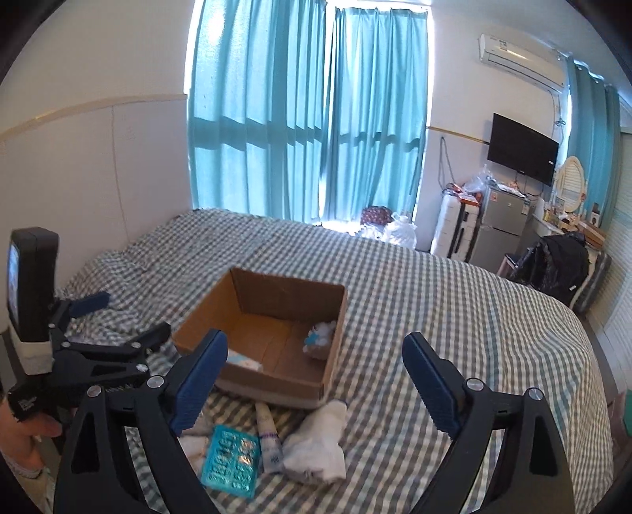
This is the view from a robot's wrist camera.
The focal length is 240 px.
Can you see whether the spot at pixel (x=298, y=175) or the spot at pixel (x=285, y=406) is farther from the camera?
spot at pixel (x=298, y=175)
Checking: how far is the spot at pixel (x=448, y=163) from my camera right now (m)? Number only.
1.76
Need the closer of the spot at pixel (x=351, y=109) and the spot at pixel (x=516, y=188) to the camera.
spot at pixel (x=516, y=188)
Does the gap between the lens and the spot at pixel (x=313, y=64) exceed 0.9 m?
Yes
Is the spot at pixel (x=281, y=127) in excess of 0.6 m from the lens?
Yes
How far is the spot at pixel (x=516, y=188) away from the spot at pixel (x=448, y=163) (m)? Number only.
0.66
